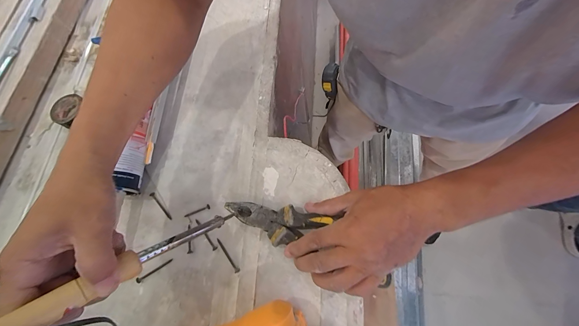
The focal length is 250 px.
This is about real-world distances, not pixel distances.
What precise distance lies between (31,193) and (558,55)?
633 millimetres

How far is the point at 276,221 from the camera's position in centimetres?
28.8

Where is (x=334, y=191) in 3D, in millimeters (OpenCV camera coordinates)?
(57, 36, 312)

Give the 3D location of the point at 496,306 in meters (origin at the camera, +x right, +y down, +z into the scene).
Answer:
(0.910, 0.632, 1.086)

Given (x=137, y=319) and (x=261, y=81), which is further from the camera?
(x=261, y=81)

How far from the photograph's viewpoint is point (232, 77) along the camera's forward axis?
38.9 centimetres

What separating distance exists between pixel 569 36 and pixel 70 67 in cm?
65.8

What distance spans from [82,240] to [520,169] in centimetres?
34.9

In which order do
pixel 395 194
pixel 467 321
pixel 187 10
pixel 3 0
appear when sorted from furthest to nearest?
pixel 467 321 → pixel 3 0 → pixel 187 10 → pixel 395 194

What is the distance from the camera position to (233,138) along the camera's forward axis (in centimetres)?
35.6

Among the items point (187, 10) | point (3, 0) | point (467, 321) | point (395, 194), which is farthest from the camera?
point (467, 321)

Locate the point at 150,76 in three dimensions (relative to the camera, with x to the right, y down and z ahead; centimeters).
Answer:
(-14.6, -9.1, 26.0)

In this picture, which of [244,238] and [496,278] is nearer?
[244,238]

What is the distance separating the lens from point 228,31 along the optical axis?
1.379ft

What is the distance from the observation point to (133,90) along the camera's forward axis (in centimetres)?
24.8

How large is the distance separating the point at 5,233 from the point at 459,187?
1.912 ft

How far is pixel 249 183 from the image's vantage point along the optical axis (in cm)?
33.1

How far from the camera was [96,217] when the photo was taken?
7.56 inches

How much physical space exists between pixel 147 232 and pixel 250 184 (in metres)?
0.15

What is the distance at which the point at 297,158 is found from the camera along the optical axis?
332mm

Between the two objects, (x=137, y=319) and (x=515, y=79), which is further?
(x=137, y=319)

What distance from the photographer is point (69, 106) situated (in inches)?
15.84

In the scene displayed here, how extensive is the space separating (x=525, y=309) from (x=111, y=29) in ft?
5.11
